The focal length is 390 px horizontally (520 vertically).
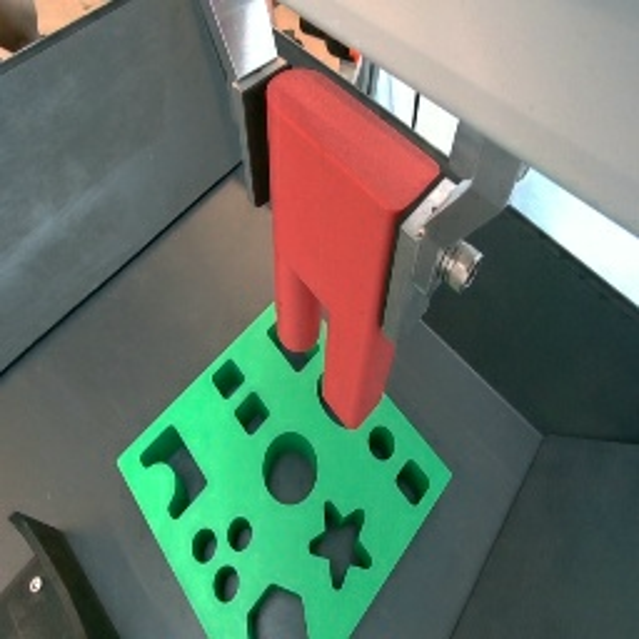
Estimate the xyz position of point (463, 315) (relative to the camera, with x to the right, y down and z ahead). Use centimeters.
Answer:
(17.6, -0.3, 45.4)

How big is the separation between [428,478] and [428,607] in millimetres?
94

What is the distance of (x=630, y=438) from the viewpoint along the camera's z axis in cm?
37.1

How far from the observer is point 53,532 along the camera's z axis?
0.370m

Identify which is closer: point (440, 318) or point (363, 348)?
point (363, 348)

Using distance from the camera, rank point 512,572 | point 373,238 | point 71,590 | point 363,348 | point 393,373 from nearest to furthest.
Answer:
point 373,238, point 363,348, point 71,590, point 512,572, point 393,373

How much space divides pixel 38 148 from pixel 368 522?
49.0 cm

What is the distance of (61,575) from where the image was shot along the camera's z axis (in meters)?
0.328

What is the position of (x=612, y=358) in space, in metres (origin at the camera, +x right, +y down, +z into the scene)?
(0.275, 0.027, 0.353)

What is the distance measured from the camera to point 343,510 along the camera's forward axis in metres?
0.357

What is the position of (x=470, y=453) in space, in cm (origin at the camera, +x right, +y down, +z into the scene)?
(17.6, 11.2, 43.1)

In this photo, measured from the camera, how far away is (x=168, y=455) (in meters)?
0.412

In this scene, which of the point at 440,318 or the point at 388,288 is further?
the point at 440,318

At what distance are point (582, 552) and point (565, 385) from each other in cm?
12.0

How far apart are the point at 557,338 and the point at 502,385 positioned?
3.28 inches

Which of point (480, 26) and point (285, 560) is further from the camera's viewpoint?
point (285, 560)

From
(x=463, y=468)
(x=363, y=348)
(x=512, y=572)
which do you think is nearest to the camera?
(x=363, y=348)

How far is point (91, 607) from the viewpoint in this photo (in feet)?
1.117

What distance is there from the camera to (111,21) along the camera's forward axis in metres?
0.498

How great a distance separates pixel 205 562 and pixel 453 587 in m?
0.241

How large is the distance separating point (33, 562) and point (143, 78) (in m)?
0.447

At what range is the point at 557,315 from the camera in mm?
375

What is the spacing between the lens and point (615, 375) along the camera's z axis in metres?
0.357
